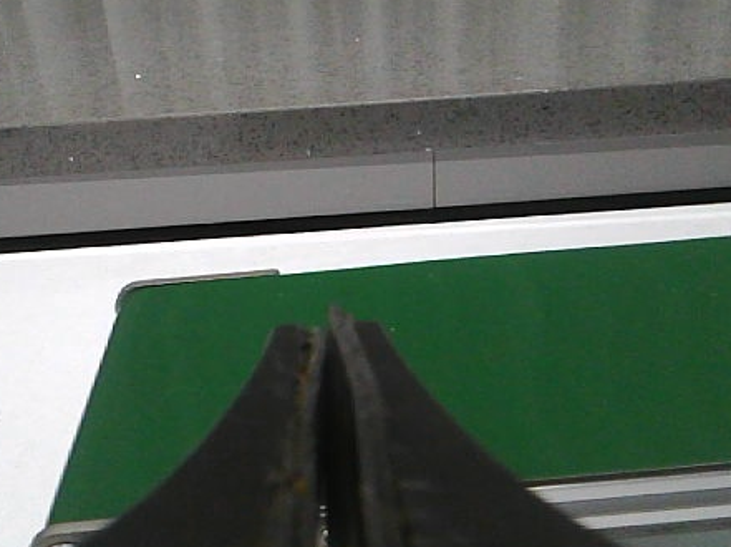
Input: The spot at pixel (710,474) or the spot at pixel (488,191): which one is nearer the camera?
Output: the spot at pixel (710,474)
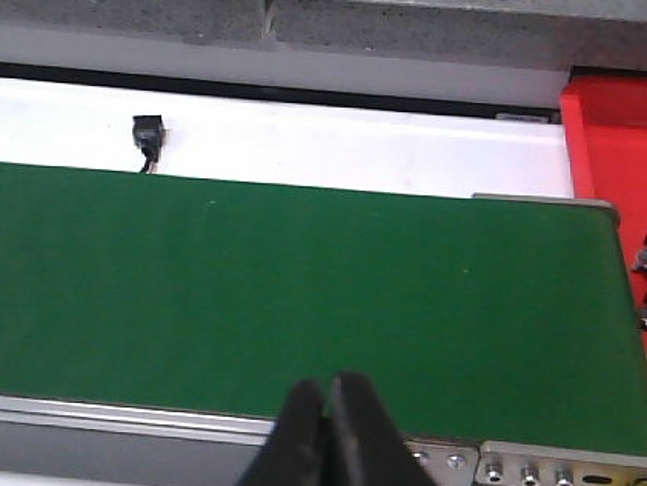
Input: The spot at pixel (112,139) or the spot at pixel (537,451): which one is nearer the camera?
Output: the spot at pixel (537,451)
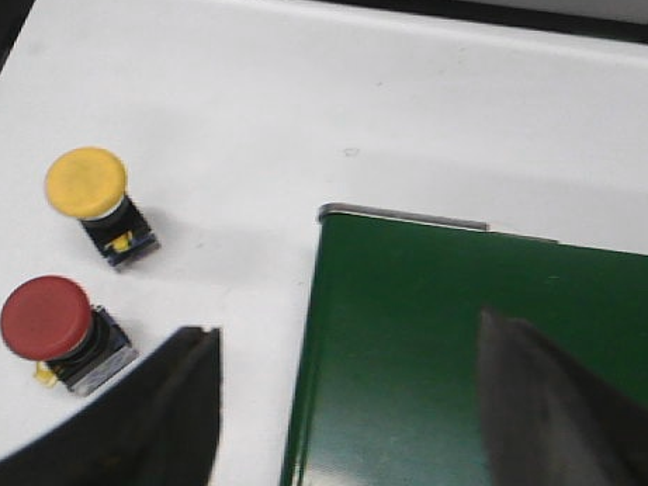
Input: The spot at pixel (191,28) or the spot at pixel (593,311): which one is nearer the camera?
Output: the spot at pixel (593,311)
